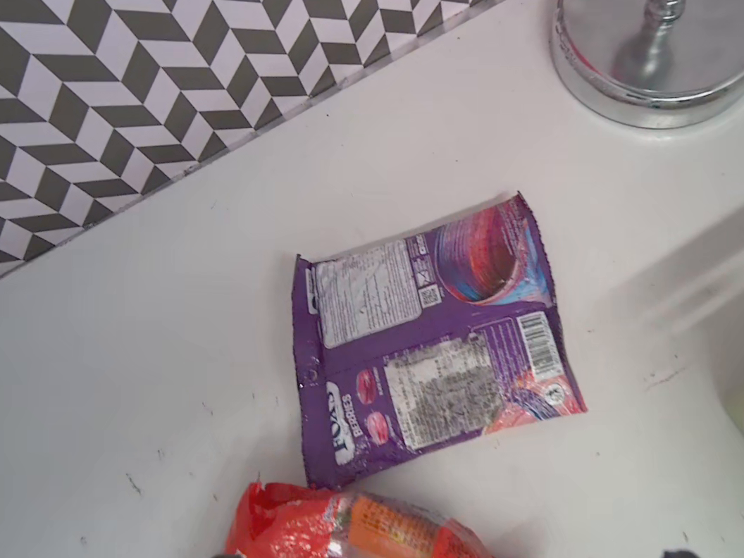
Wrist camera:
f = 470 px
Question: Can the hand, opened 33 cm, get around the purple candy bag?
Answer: Yes.

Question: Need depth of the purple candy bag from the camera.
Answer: The purple candy bag lies at roughly 28.4 cm from the camera.

